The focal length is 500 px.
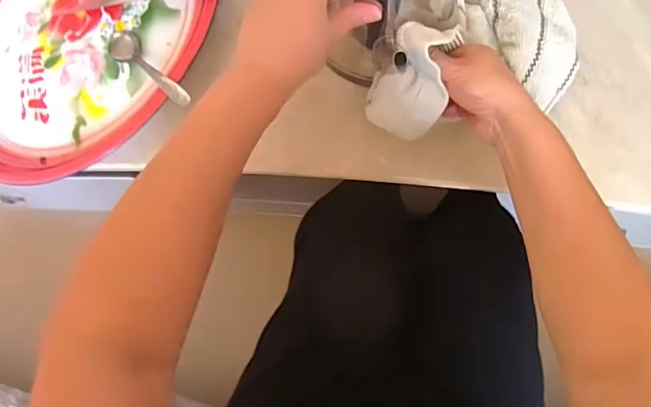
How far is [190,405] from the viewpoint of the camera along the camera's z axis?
689 millimetres

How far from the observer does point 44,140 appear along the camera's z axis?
51.0 cm

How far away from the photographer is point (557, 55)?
45.6cm

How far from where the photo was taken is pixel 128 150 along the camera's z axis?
1.529 ft

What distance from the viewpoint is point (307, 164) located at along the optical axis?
1.728ft

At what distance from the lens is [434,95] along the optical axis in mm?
402

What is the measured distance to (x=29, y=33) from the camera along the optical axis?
0.530 m
